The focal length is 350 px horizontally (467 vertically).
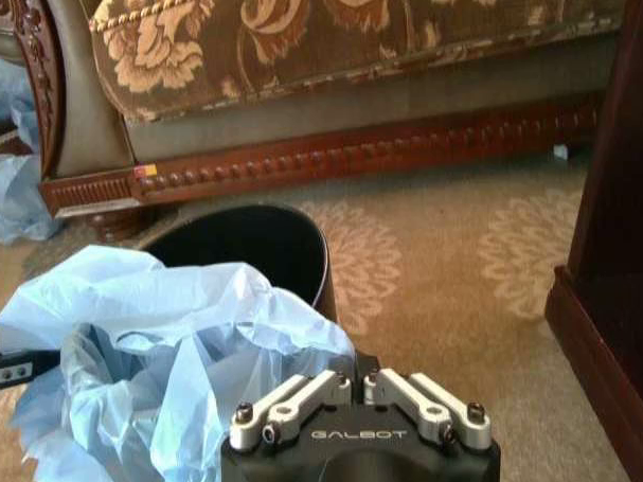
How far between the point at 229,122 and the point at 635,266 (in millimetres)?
775

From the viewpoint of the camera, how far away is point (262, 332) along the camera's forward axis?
0.202 metres

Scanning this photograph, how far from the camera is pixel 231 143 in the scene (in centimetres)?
83.8

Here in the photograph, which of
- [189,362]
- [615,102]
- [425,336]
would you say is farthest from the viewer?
[425,336]

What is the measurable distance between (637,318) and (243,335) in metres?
0.510

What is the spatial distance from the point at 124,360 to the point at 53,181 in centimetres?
84.6

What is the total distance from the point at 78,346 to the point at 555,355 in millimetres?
593

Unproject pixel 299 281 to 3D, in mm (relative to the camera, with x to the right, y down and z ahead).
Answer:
(-25, 34, 388)

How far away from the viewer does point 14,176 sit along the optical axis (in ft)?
3.168

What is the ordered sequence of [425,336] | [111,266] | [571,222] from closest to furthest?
[111,266]
[425,336]
[571,222]

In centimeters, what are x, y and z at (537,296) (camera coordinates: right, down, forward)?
(37.8, 7.2, 59.2)

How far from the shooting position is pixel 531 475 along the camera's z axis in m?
0.402

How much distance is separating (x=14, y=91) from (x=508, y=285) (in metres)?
1.639

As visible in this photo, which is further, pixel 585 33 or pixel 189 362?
pixel 585 33

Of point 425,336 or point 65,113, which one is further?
point 65,113

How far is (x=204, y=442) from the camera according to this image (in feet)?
0.583

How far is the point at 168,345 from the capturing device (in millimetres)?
216

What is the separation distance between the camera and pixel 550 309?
0.542 metres

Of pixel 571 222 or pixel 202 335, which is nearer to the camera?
pixel 202 335

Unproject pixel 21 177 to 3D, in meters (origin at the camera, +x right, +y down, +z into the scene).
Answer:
(-0.829, -0.131, 0.974)

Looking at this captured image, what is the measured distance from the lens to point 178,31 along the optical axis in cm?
66.7

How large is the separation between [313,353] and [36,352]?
0.823 ft

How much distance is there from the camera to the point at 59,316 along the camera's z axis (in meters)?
0.278
